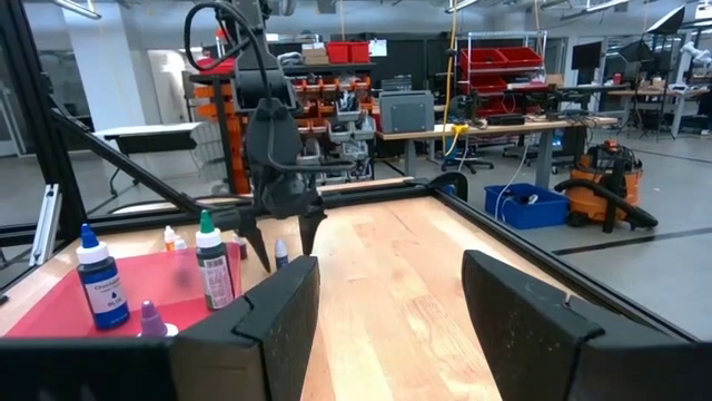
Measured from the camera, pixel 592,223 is 2.377 metres away.
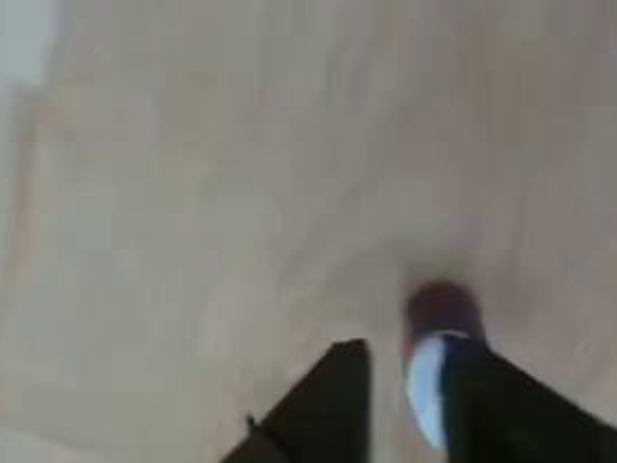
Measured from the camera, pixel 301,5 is 0.147 metres away.
